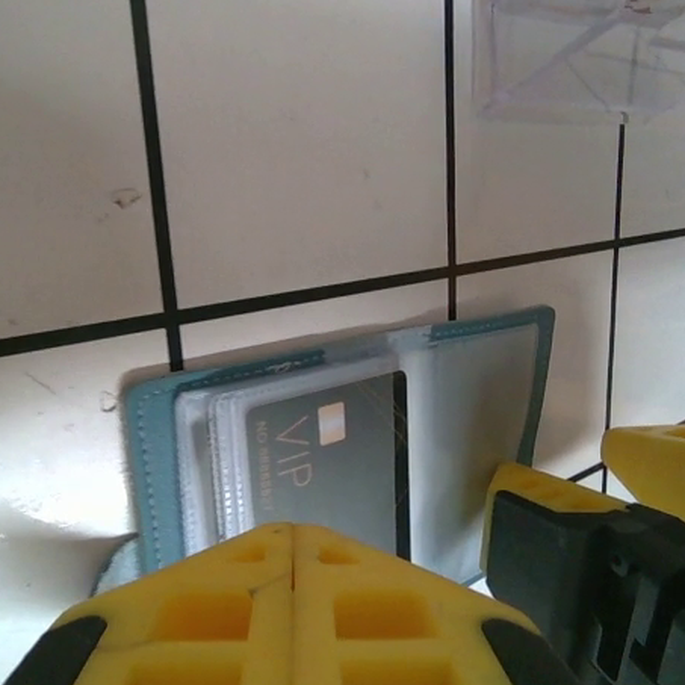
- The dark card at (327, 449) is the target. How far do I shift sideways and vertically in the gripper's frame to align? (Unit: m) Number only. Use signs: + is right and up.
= (+0.011, -0.033)
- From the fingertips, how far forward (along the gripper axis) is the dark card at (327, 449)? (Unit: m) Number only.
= 0.071
